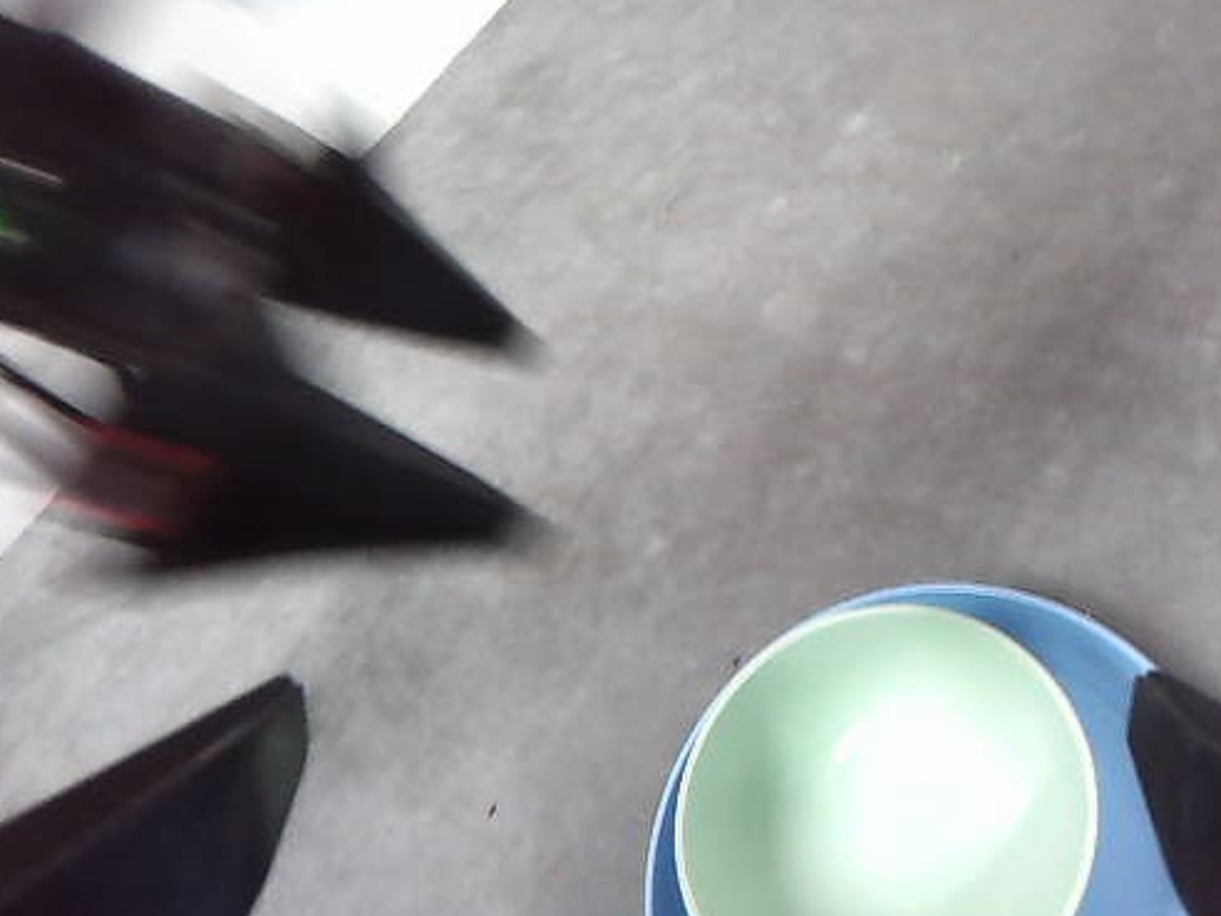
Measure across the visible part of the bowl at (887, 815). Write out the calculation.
Real span ≈ 13.3 cm
Edges: (676, 821), (1095, 821)
Span in pixels = 1095 - 676 = 419 px
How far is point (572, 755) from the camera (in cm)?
47.3
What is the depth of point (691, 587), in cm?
50.1
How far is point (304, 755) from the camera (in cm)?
12.2
